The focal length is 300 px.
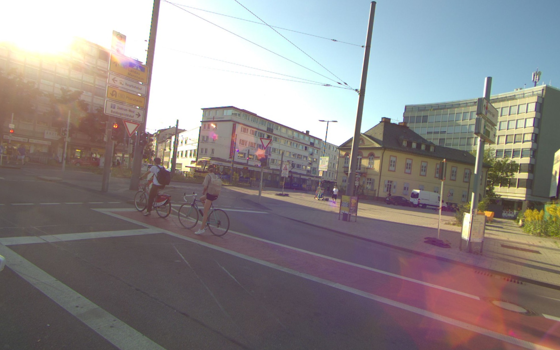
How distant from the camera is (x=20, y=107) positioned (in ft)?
124

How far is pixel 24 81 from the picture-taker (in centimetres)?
4351

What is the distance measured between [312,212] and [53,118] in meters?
48.1

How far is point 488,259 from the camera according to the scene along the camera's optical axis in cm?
908

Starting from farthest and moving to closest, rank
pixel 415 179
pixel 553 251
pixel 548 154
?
pixel 548 154, pixel 415 179, pixel 553 251

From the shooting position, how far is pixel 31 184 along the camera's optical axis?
43.1 ft

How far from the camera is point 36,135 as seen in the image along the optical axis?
4501 cm

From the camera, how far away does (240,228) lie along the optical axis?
9.31m

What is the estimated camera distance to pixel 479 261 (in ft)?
28.2

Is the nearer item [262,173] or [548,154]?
[262,173]

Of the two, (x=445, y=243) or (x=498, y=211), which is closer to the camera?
(x=445, y=243)

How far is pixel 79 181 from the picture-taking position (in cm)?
1742

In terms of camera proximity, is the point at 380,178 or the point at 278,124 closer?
the point at 380,178

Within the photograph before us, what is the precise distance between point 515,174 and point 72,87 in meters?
88.5

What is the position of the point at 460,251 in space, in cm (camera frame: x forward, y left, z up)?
(992, -614, -250)

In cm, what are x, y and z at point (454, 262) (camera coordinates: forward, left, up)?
(836, -500, -241)

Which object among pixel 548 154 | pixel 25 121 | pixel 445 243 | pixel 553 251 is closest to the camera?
pixel 445 243

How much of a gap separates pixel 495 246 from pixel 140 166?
17640mm

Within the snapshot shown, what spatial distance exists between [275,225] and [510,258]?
795 centimetres

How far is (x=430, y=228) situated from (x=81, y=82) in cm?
5535

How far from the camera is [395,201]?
41393 millimetres

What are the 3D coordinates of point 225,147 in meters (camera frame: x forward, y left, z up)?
(66.00, 12.18, 5.95)

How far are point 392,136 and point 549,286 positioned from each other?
5036 centimetres
